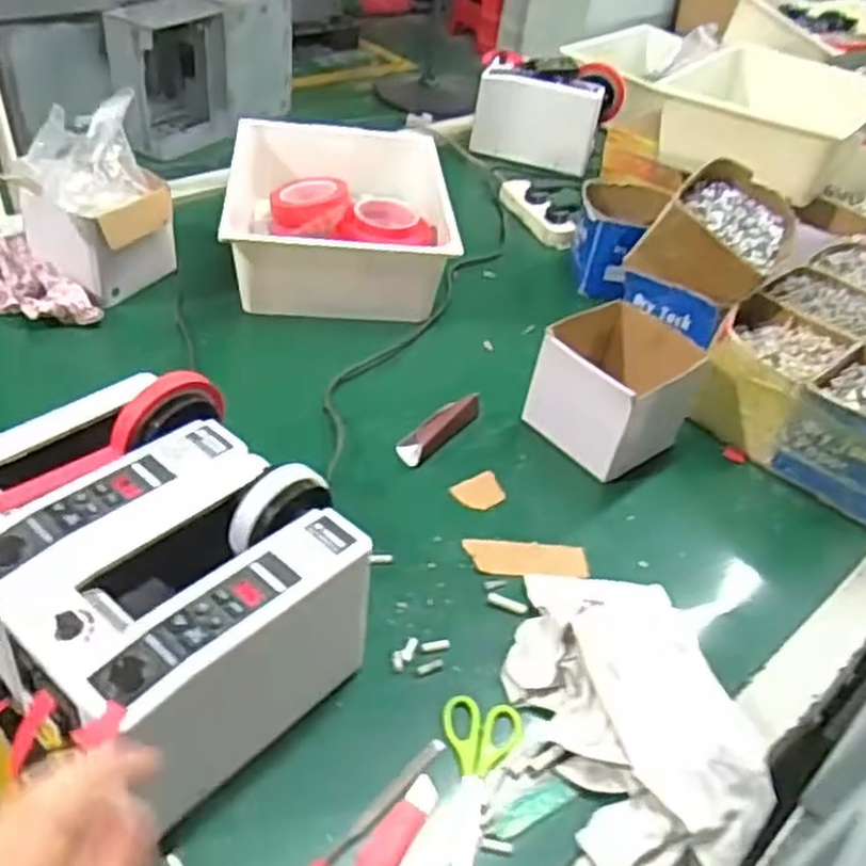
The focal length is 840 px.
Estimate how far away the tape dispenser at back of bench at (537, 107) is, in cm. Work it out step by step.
Edge pixels: (478, 85), (617, 113)
Physical span: about 24.9 cm
Span in pixels = sqrt((617 - 478)^2 + (113 - 85)^2) = 142 px
Depth = focal length * physical span / span in pixels = 840 * 24.9 / 142 = 147.3 cm
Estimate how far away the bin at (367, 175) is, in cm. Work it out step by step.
Edge pixels: (217, 232), (460, 233)
Physical span: about 32.9 cm
Span in pixels = sqrt((460 - 217)^2 + (233 - 232)^2) = 243 px
Depth = focal length * physical span / span in pixels = 840 * 32.9 / 243 = 113.7 cm
